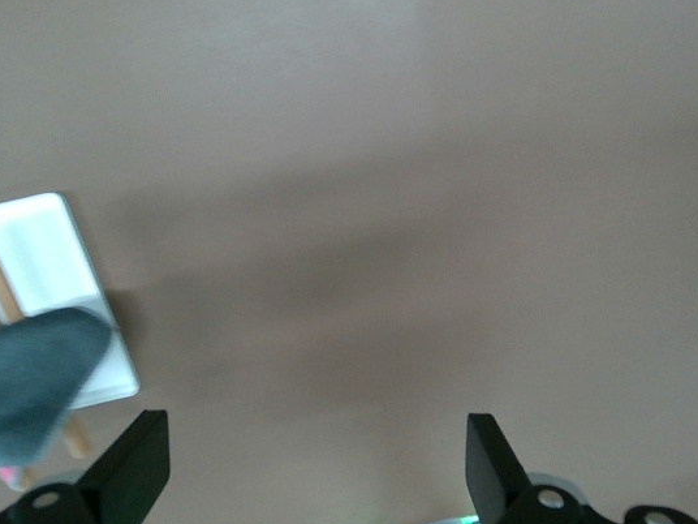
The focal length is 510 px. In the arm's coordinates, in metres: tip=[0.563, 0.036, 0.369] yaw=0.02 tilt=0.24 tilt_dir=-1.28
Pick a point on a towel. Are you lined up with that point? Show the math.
Towel: pixel (17, 382)
Where the gripper would land: (317, 179)
Offset right in the image ≈ -0.260 m
Offset up in the image ≈ -0.137 m
Image right, in the arm's axes = (cos(yaw), sin(yaw)) = (cos(0.02), sin(0.02)) = (1.000, 0.020)
Image up, in the arm's axes = (-sin(yaw), cos(yaw)) = (-0.020, 1.000)
Move = offset right · image right + offset up · image up = -0.260 · (1.000, 0.020) + (-0.137) · (-0.020, 1.000) = (-0.257, -0.142) m
Goal = tip + move = (0.563, 0.036) + (-0.257, -0.142) = (0.306, -0.106) m
Distance to move = √((-0.257)² + (-0.142)²) = 0.294 m
Lined up (within 0.02 m)? 0.294 ≥ 0.02, so no
